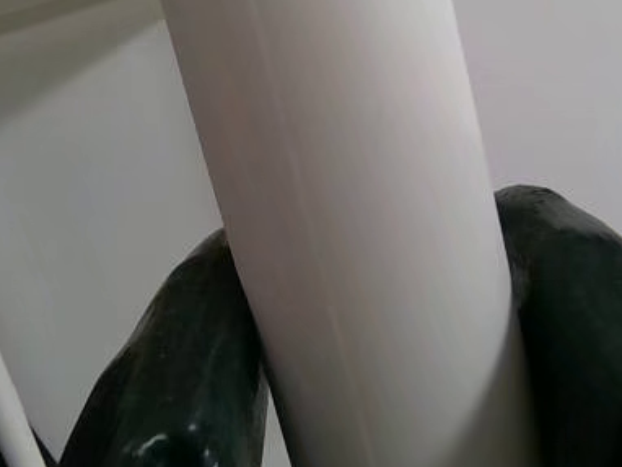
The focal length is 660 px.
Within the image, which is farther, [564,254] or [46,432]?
[46,432]

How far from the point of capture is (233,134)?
0.067 metres

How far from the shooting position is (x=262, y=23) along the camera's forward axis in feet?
0.200

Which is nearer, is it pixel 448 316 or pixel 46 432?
pixel 448 316

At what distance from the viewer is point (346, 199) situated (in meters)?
0.064

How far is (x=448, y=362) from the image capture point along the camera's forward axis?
2.62 inches

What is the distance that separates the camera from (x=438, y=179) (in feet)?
0.216

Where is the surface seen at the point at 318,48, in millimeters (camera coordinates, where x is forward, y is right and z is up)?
(61, 1, 17)

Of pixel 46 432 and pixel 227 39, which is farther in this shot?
pixel 46 432

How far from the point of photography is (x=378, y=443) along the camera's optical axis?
7.0cm

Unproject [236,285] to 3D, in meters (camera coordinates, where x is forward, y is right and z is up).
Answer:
(0.074, -0.008, -0.006)

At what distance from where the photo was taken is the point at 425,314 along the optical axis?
6.6cm

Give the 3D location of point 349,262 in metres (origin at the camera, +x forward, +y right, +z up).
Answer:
(0.066, 0.004, -0.003)

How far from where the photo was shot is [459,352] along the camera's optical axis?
0.067m

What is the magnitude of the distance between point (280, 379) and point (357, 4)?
0.041m

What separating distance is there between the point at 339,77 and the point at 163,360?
1.23 inches

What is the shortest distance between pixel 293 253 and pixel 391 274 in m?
0.010

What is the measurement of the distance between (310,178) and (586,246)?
0.094ft

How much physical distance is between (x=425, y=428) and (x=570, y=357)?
0.016 metres

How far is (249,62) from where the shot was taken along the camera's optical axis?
0.206 feet

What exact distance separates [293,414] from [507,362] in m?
0.024
